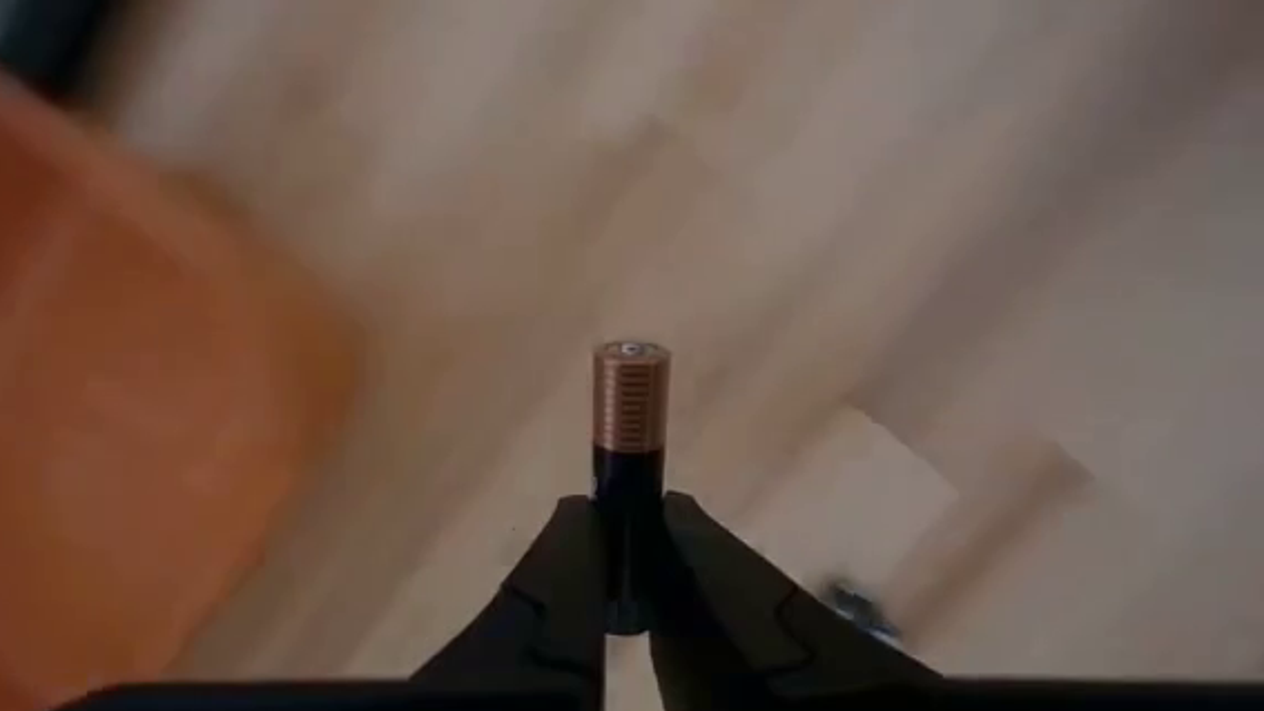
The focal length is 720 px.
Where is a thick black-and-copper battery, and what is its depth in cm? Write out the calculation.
Location: (632, 362)
Opposite edges: (632, 342), (632, 634)
Size in the image = 634 − 342 = 292 px
Physical size ≈ 4.2 cm
Depth = focal length × physical size / size in the image = 720 × 4.2 / 292 = 10.4 cm
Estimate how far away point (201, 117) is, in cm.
22.3
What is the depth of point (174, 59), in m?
0.222
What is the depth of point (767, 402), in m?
0.207
